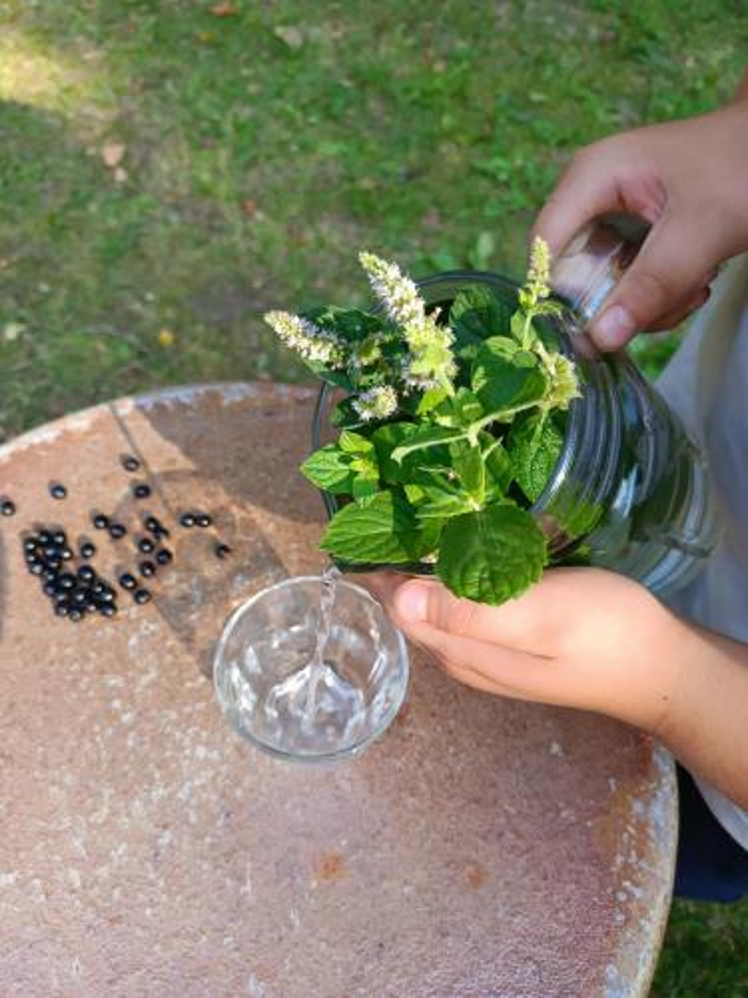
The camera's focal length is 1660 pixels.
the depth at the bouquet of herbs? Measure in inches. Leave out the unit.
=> 28.4
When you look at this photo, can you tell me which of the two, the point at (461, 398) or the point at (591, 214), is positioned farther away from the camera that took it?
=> point at (591, 214)
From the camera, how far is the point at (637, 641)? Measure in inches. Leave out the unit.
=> 34.0
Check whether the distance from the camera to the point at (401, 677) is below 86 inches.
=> Yep
